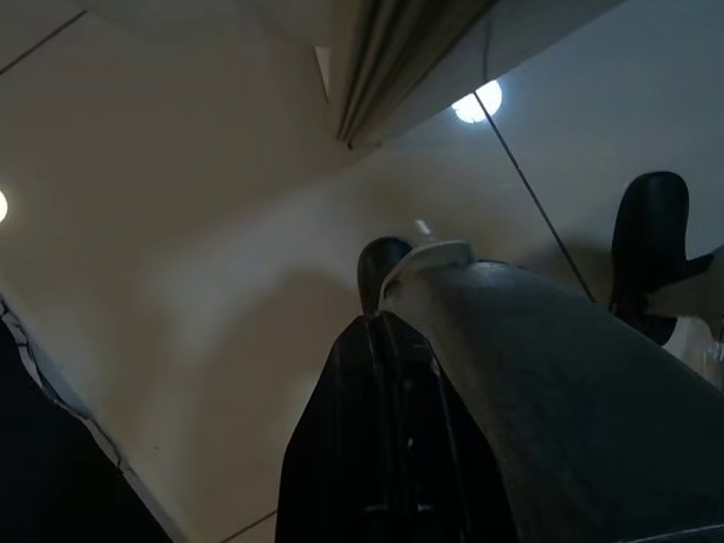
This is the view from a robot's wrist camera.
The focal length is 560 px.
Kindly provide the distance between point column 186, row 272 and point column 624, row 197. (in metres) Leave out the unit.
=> 0.471
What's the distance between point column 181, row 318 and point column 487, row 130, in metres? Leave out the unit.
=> 0.381
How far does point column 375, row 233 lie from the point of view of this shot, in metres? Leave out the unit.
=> 0.599
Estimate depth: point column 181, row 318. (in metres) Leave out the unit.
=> 0.595
